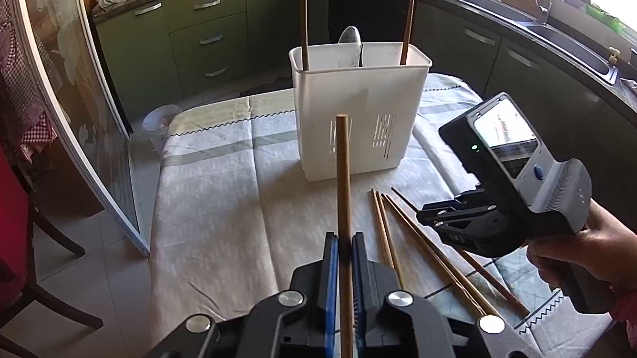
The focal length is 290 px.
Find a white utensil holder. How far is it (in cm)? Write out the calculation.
Position in the image: (381, 93)
Endpoints: (295, 114), (419, 103)
Span in pixels = √((419 − 295)² + (114 − 103)²) = 124 px
Physical span ≈ 13.8 cm
Depth = focal length × physical span / span in pixels = 290 × 13.8 / 124 = 32.3 cm
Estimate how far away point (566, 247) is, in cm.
15.4
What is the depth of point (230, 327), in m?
0.07
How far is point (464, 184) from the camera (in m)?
0.38
